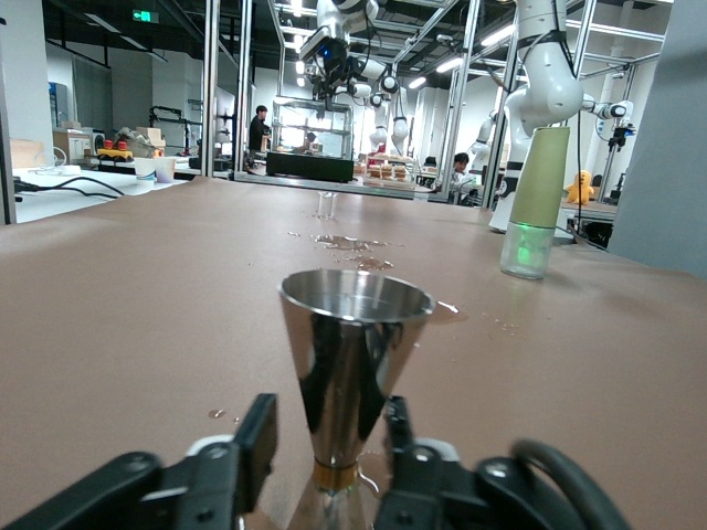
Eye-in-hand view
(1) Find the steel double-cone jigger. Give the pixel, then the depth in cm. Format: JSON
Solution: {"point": [354, 331], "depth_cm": 11.3}
